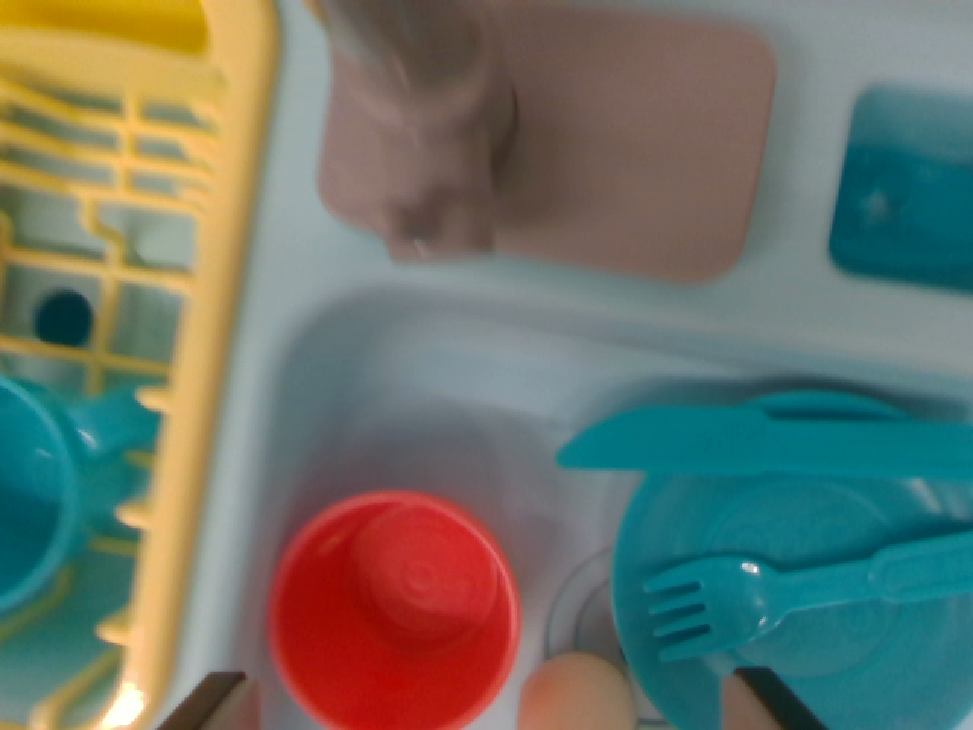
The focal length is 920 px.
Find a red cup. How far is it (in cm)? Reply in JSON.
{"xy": [397, 607], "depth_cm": 25.6}
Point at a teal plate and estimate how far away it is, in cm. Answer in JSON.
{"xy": [879, 665], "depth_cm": 24.0}
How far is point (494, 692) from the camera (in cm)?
21.3
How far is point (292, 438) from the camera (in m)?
0.21
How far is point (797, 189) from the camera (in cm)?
19.0
